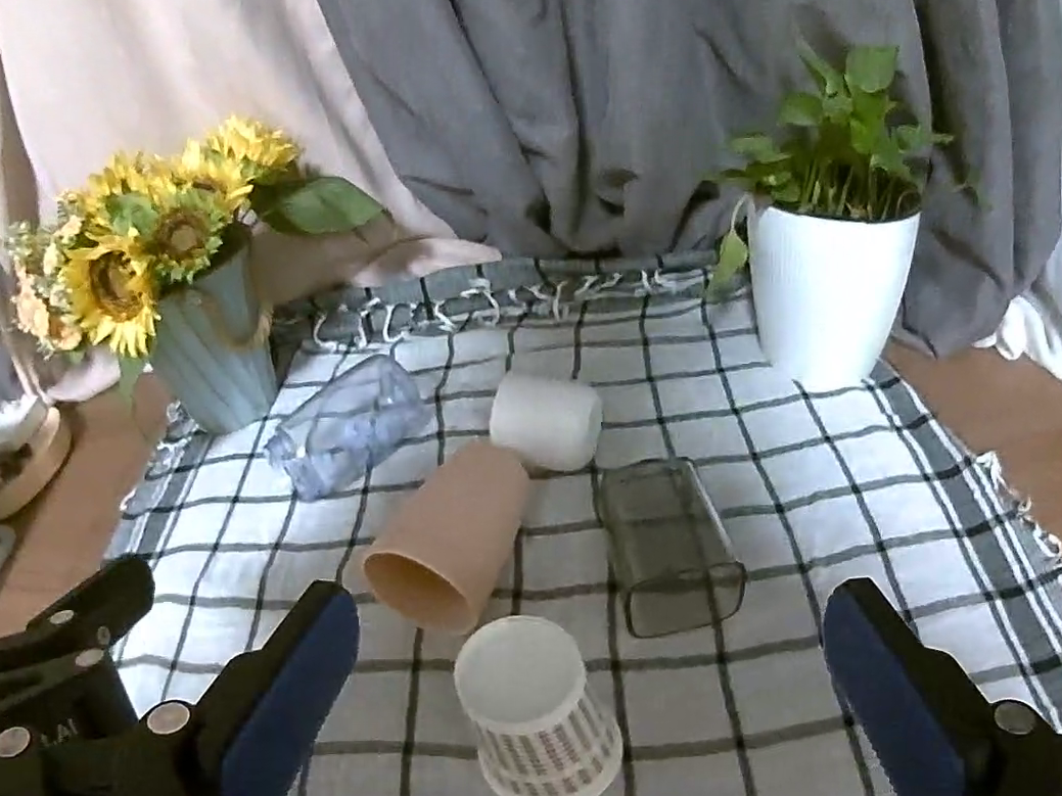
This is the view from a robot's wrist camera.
With the gripper opened to 170 millimeters, will the white cup near (549, 423) fit between the fingers?
=> Yes
i need the depth for the white cup near (549, 423)
Answer in millimetres. Leave out the unit.
=> 424
What distance is the white potted plant near (833, 192) from the camera at? Answer in millimetres. Leave out the unit.
=> 444
how far away is the houndstooth paper cup near (549, 746) from the camera in this shot
Answer in millimetres. Leave out the unit.
=> 225
What distance is there between the houndstooth paper cup near (549, 746) and the white cup near (549, 423)? Answer in millimetres. Leave out the unit.
=> 235
